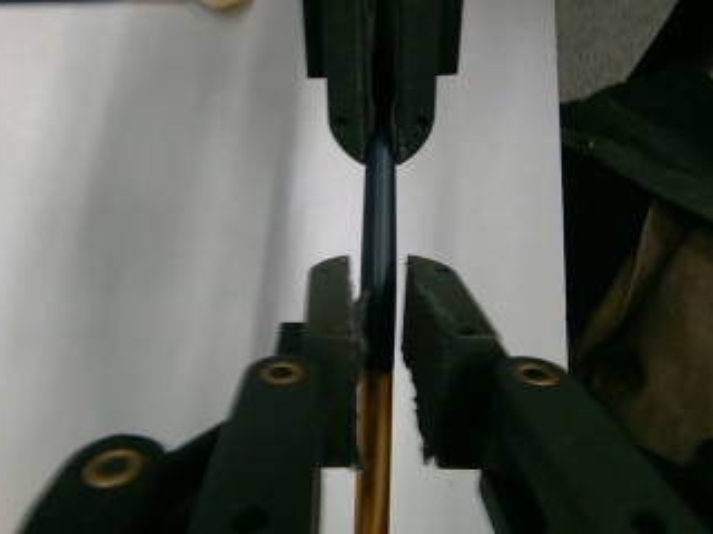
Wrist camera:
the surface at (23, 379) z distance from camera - 0.17 m
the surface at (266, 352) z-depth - 0.18 m
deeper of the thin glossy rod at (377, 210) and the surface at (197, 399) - The surface at (197, 399)
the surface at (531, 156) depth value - 0.21 m
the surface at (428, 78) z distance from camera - 0.09 m
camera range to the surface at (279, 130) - 0.20 m
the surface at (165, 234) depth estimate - 0.18 m
